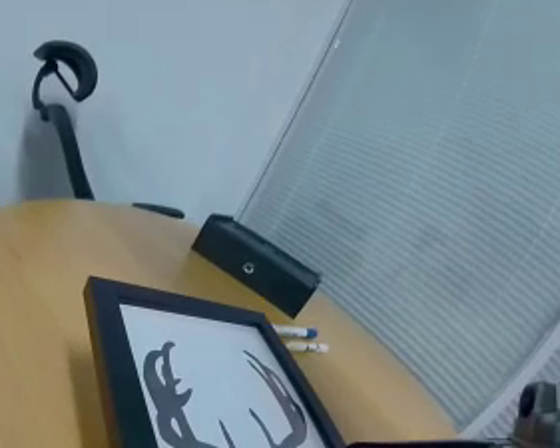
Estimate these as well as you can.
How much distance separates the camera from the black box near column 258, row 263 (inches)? 23.7 inches.
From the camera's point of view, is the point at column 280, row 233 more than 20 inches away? Yep.
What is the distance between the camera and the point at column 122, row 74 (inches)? 43.9 inches.
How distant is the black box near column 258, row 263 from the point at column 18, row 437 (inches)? 20.5 inches.
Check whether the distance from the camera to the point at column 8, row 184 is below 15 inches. Nope.
